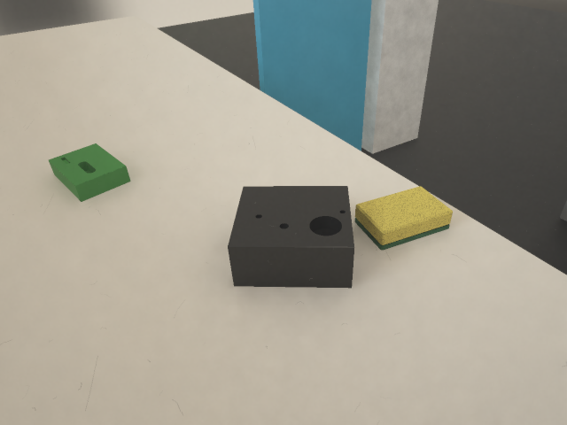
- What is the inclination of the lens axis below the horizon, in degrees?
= 36
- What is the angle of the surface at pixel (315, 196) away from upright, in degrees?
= 90
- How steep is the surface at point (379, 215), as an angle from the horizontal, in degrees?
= 0
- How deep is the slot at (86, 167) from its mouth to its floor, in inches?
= 0.6
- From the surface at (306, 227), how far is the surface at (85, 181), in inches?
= 12.3
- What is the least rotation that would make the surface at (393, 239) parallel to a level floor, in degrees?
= 88
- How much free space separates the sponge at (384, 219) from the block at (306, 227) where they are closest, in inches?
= 0.4
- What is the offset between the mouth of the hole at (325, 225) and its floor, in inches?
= 0.6
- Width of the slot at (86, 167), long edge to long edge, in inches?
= 0.5
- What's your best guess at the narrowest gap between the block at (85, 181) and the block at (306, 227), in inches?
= 7.8
